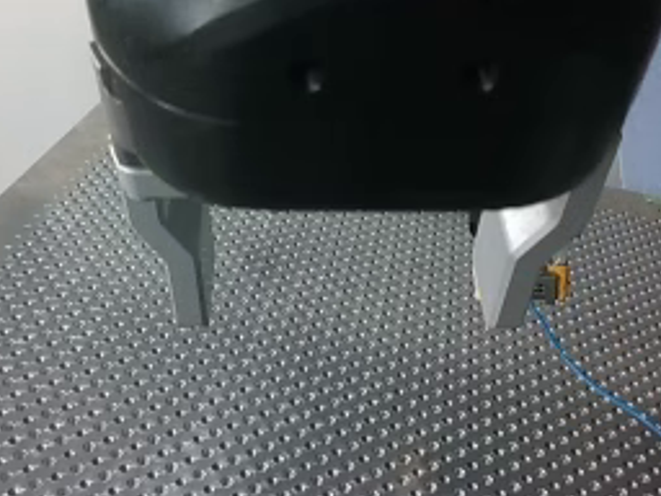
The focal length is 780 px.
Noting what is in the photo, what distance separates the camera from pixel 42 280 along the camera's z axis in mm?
679

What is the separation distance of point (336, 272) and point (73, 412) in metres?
0.30

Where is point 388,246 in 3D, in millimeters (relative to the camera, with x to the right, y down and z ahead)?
(60, -1, 821)

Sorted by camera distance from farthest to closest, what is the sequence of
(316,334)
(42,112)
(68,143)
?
(42,112)
(68,143)
(316,334)

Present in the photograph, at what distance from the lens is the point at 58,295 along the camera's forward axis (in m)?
0.67

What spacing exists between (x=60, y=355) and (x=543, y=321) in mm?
438

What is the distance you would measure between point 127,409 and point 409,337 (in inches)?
10.21

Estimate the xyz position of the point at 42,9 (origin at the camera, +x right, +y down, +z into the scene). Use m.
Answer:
(-0.549, -0.455, 1.489)

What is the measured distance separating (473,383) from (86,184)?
1.478 feet

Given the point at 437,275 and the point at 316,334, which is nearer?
the point at 316,334

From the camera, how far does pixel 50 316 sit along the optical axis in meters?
0.64

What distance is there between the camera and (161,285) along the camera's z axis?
70.2 cm

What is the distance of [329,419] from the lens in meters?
0.60

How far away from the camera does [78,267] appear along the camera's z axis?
704 millimetres

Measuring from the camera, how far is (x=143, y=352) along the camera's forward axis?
2.053 ft

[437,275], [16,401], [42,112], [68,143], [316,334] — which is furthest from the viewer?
[42,112]

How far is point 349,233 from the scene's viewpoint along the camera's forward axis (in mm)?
830

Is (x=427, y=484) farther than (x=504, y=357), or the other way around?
(x=504, y=357)

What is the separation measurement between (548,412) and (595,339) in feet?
0.41

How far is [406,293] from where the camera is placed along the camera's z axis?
0.76m

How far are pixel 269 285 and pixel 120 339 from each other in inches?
6.17

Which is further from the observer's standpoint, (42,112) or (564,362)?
(42,112)

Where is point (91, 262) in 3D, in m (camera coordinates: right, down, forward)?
(-0.220, 0.013, 0.712)
